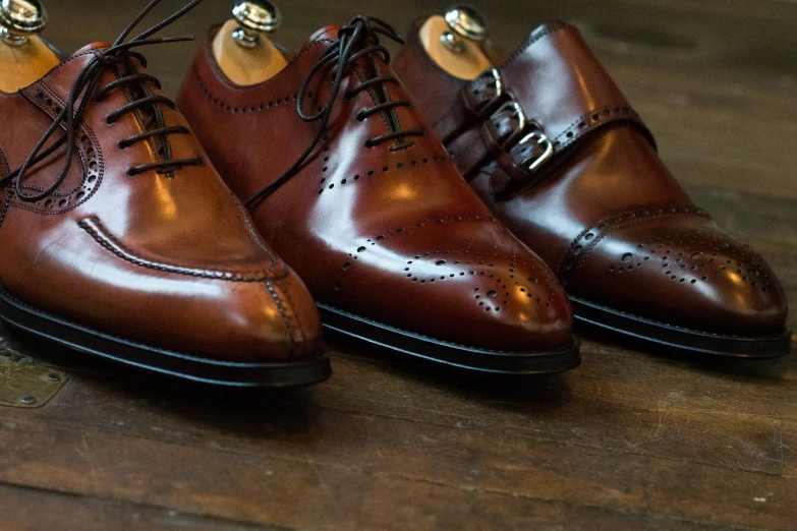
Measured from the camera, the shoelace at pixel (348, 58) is 71.1 cm away.
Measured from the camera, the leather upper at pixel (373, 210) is 69.3 cm away.
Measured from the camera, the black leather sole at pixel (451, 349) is 66.2 cm away.
